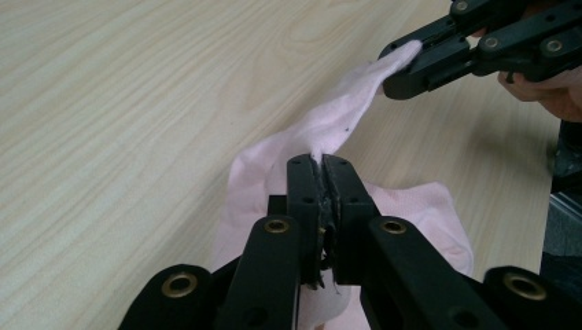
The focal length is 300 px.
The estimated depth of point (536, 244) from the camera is 22.7 centimeters.
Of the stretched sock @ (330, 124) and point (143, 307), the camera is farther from the stretched sock @ (330, 124).
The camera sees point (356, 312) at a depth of 16.8 centimeters.
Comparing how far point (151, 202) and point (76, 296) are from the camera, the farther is point (151, 202).
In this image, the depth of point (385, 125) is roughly 24.2 centimeters.
